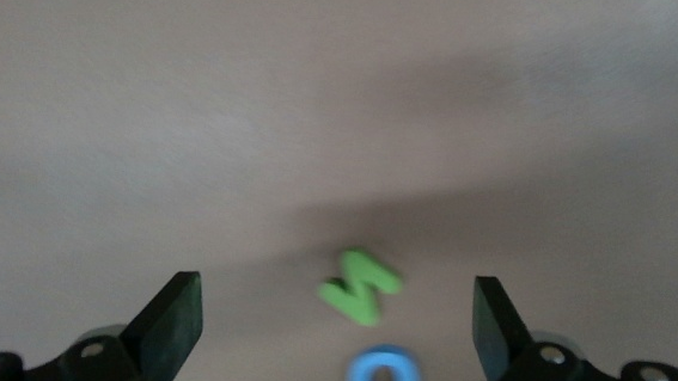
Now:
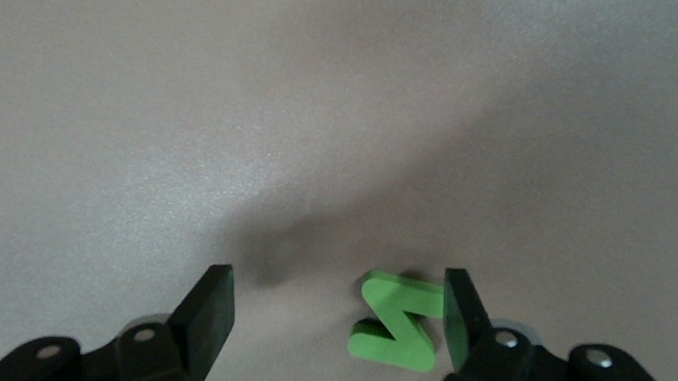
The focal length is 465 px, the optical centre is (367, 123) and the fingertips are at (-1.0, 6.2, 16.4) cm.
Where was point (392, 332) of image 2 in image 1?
[352, 291]
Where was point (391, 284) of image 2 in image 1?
[364, 260]
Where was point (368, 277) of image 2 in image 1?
[350, 250]
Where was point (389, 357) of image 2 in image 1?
[342, 306]
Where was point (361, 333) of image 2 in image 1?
[327, 284]
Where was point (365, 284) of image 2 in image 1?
[345, 254]
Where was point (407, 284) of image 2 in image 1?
[374, 264]
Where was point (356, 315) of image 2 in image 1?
[328, 271]
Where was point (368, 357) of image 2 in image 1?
[328, 301]
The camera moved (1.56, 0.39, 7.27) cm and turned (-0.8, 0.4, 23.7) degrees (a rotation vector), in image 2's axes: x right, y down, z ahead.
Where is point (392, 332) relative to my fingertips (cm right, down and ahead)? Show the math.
In image 1: (352, 291)
Lens distortion: small
Without the rotation = (352, 291) rotated by (0.8, -0.4, -23.7) degrees = (416, 276)
Parallax in y = 276 − 332 = -56 px
Pixels from centre = 276 − 123 = 153 px
Depth = (focal length × move down − pixels from centre × move ahead) / parallax = (465 × 0.39 − 153 × 7.27) / (-56) = (181.35 − 1112.31) / (-56) = -930.96 / (-56) = 16.6 cm
Right of the camera = (x − centre x) × depth / focal length = (392 − 367) × 16.6 / 465 = 0.9 cm
Down from the camera = (y − centre y) × depth / focal length = (332 − 123) × 16.6 / 465 = 7.5 cm
Offset = (right, down, depth) − fingertips = (0.9, 7.5, 16.6) − (-1.0, 6.2, 16.4) = (1.9, 1.3, 0.2) cm
Would closing now pinch that exact spot? maybe
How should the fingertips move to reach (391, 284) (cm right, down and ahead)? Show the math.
In image 1: (364, 260)
Lens distortion: small
Without the rotation = (364, 260) rotated by (0.8, -0.4, -23.7) degrees = (415, 243)
Parallax in y = 243 − 284 = -41 px
Pixels from centre = 243 − 123 = 120 px
Depth = (focal length × move down − pixels from centre × move ahead) / parallax = (465 × 0.39 − 120 × 7.27) / (-41) = (181.35 − 872.4) / (-41) = -691.05 / (-41) = 16.9 cm
Right of the camera = (x − centre x) × depth / focal length = (391 − 367) × 16.9 / 465 = 0.9 cm
Down from the camera = (y − centre y) × depth / focal length = (284 − 123) × 16.9 / 465 = 5.9 cm
Offset = (right, down, depth) − fingertips = (0.9, 5.9, 16.9) − (-1.0, 6.2, 16.4) = (1.9, -0.3, 0.5) cm
Would closing now pinch that exact spot? maybe
